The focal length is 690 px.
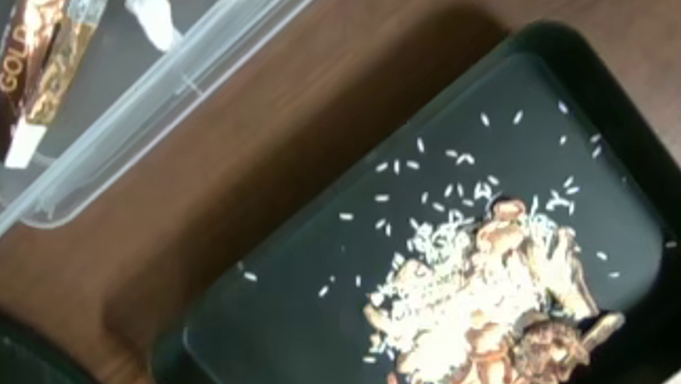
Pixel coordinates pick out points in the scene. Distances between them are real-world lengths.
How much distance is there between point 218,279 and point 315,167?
8.0cm

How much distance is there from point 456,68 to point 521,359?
161 mm

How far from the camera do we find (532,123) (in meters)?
0.370

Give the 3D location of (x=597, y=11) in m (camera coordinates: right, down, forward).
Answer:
(0.136, -0.095, 0.369)

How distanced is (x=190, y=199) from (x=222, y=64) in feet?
0.246

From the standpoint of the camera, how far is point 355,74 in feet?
1.216

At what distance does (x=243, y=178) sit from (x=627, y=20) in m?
0.222

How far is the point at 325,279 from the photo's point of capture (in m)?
0.378

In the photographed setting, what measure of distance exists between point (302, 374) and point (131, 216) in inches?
5.12

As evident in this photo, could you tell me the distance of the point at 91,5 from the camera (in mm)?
339

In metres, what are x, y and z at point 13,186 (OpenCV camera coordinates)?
(-0.164, -0.003, 0.341)

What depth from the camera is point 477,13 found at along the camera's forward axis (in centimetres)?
36.8

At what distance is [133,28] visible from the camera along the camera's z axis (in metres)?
0.361

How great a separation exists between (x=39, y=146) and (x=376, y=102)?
0.182 m

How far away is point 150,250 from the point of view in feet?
1.242

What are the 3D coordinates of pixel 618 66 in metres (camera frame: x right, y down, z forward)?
(0.149, -0.067, 0.371)

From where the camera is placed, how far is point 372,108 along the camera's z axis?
372 mm

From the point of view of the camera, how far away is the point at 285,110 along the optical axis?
372 mm
